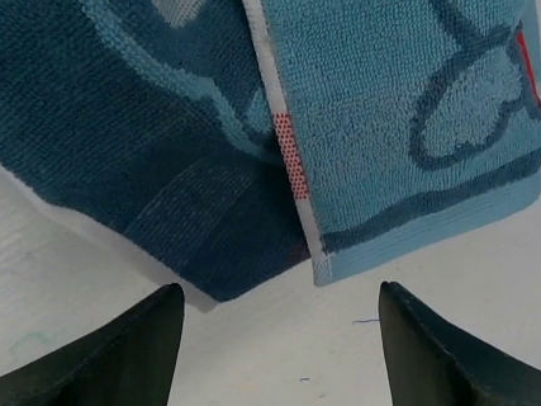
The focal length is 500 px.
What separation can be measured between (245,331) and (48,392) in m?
0.15

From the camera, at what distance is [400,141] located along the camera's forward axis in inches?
6.00

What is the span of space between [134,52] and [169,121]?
20mm

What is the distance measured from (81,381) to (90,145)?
0.07 metres

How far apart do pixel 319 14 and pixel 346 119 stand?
0.03 m

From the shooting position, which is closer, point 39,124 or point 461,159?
point 39,124

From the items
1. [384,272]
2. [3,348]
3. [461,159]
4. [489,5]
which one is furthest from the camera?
[384,272]

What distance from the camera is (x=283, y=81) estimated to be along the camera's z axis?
138 mm

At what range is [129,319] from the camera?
11.2cm

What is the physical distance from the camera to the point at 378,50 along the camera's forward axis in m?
0.14

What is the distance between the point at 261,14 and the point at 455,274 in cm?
18.0

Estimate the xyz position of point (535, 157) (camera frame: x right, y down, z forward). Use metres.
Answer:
(0.097, -0.017, 0.174)

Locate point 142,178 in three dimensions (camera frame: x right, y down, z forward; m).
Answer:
(-0.037, -0.007, 0.146)

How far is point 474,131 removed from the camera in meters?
0.16

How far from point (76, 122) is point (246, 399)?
0.16 meters

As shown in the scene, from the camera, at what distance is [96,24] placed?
11.3cm

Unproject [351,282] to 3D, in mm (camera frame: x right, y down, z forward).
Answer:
(38, 37, 230)

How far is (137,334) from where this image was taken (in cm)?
10.8

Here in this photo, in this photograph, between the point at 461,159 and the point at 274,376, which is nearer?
the point at 461,159

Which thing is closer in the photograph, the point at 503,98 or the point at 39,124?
the point at 39,124

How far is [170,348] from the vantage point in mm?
134

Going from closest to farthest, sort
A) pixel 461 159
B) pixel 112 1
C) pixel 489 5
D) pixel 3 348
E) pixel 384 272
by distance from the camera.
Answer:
pixel 112 1 < pixel 489 5 < pixel 461 159 < pixel 3 348 < pixel 384 272

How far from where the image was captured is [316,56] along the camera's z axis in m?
0.14
